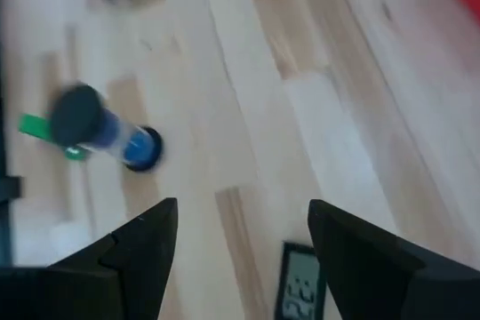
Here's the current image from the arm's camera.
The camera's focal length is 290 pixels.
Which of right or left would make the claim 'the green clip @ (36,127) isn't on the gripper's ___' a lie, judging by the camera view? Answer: left
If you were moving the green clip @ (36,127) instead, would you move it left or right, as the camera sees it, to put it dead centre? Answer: right
